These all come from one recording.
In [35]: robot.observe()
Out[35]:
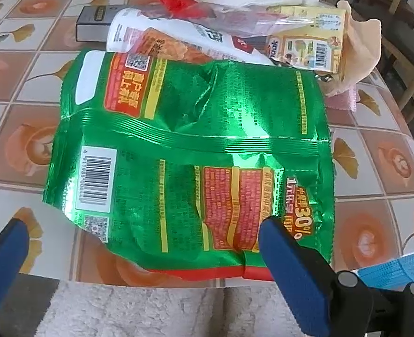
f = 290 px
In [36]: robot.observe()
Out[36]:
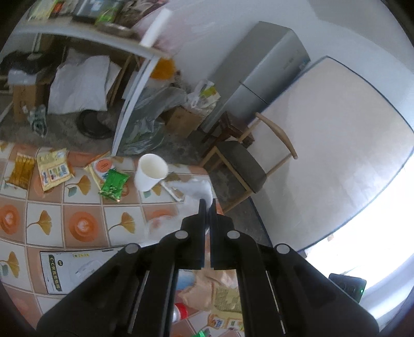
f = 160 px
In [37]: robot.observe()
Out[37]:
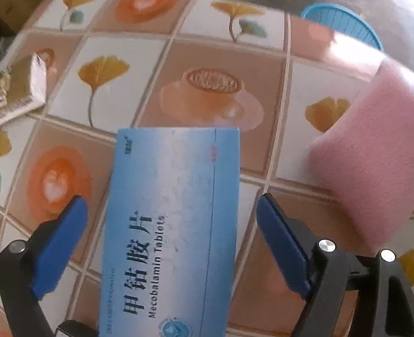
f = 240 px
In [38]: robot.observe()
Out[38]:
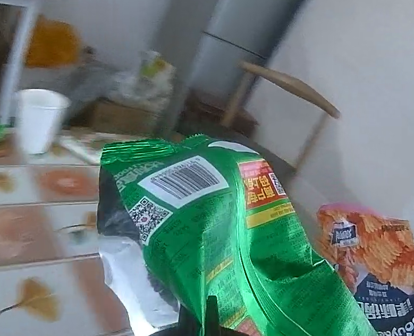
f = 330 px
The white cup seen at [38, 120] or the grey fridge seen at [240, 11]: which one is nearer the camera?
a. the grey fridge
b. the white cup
b.
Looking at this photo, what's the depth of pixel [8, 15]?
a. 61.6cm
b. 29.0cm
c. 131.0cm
c.
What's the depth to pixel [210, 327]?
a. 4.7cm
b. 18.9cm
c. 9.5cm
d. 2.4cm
c.
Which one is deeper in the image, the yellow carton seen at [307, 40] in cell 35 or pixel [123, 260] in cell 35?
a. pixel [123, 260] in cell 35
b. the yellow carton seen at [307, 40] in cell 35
b.
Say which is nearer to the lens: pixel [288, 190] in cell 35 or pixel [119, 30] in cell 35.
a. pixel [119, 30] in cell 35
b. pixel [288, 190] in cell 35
b.
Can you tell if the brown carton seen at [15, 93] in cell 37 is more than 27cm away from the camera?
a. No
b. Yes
a.
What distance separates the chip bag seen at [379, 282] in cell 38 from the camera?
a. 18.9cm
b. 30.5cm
b.
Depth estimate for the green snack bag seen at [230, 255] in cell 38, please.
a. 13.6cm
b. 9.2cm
a.
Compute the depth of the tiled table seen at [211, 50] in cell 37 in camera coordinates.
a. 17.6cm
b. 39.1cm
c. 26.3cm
a.
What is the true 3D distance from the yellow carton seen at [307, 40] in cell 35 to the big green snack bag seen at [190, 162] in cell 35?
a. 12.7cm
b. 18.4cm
b.
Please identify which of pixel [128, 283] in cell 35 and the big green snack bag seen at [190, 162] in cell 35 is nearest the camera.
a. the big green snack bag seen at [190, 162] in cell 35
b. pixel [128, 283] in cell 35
b.
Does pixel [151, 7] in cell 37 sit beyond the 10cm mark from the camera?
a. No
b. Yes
b.
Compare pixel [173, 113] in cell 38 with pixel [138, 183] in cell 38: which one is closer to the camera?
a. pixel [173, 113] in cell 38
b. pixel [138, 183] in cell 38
b.
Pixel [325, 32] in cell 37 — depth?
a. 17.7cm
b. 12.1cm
a.
